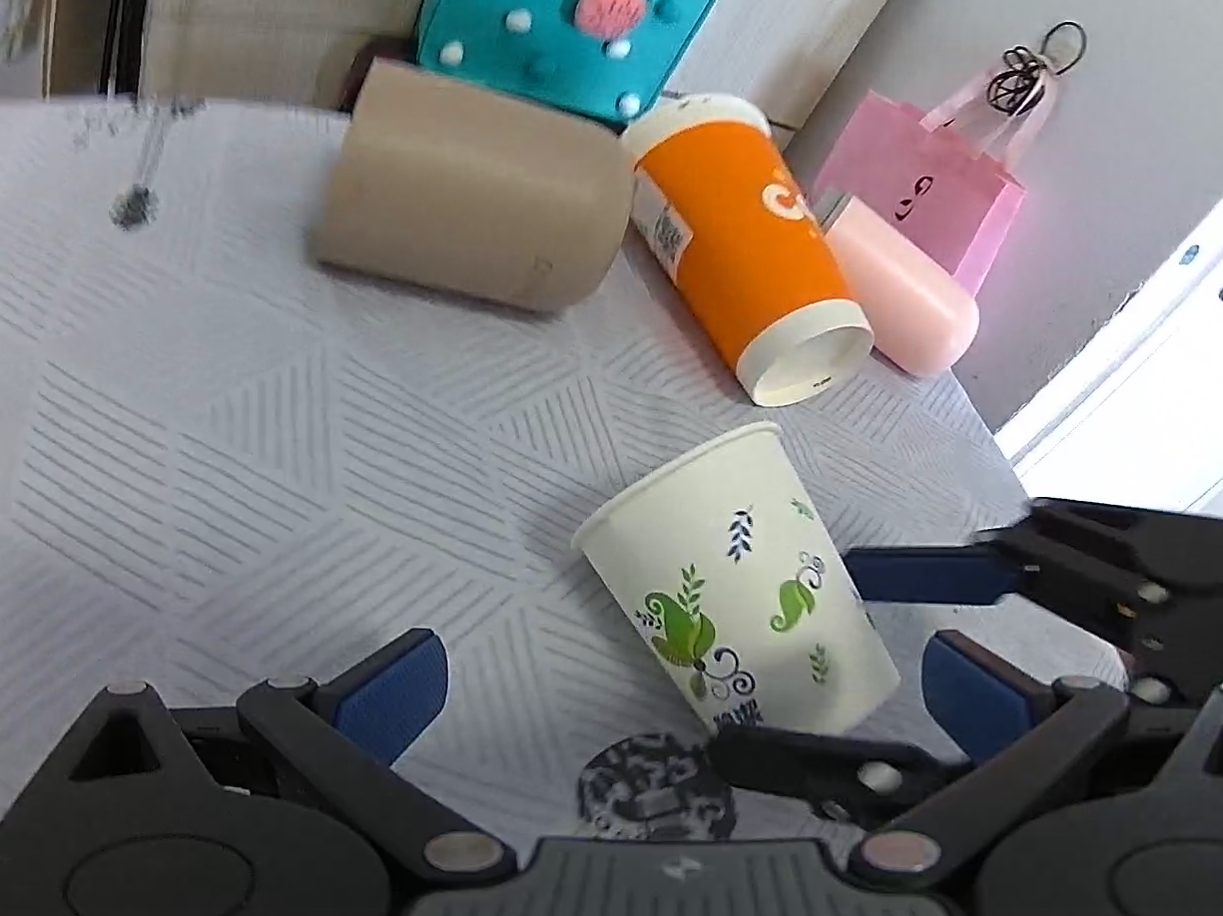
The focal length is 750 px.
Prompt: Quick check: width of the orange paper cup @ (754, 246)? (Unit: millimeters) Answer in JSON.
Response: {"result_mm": 69}

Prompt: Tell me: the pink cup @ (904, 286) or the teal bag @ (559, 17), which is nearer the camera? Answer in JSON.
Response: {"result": "pink cup"}

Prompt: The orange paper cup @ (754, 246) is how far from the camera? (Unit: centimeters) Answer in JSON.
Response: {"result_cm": 29.8}

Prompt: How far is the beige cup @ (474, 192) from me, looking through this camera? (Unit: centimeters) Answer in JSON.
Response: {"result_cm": 22.6}

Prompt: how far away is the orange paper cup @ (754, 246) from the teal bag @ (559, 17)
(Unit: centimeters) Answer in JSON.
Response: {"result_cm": 56.7}

